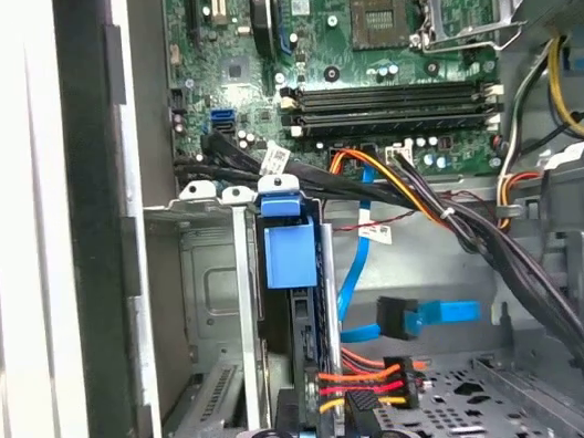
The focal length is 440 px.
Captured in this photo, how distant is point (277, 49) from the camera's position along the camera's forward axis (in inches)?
12.80

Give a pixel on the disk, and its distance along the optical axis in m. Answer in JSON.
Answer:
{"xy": [289, 257], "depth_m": 0.186}

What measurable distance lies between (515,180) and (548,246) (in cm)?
6.7

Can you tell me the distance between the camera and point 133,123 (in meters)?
0.18

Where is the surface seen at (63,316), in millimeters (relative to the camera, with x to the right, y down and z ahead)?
(-179, 77, 340)

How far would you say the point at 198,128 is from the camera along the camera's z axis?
1.071 ft

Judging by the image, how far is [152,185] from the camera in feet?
0.84

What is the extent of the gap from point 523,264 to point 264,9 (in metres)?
0.21

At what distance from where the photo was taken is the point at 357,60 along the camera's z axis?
1.083ft

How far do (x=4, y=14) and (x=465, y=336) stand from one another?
43.9 cm

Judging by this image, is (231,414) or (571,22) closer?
(231,414)

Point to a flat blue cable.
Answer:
[431,313]

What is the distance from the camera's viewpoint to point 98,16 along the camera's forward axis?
172 mm

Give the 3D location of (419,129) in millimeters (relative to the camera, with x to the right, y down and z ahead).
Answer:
(93, -65, 323)

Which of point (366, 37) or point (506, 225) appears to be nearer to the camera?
point (506, 225)

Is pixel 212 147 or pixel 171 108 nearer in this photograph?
pixel 212 147

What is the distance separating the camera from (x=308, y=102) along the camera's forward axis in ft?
1.05

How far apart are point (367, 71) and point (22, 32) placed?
269 millimetres

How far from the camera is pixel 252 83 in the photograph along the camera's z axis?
12.92 inches
